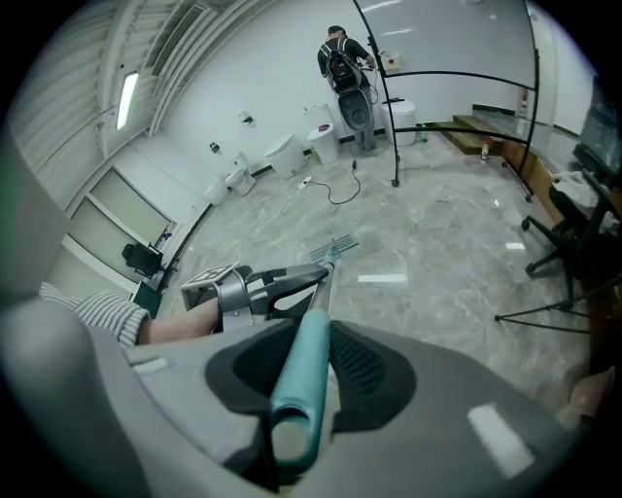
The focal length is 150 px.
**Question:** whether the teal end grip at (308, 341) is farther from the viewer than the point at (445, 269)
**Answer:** no

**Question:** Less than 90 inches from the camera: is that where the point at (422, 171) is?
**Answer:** yes

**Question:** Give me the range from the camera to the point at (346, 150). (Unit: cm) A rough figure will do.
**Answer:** 187 centimetres, roughly.

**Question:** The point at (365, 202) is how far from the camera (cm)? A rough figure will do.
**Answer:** I'd estimate 113 centimetres.

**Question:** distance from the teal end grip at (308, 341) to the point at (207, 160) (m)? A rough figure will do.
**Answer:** roughly 4.25 metres

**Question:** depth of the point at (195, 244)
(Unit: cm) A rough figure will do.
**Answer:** It's roughly 242 centimetres from the lens.

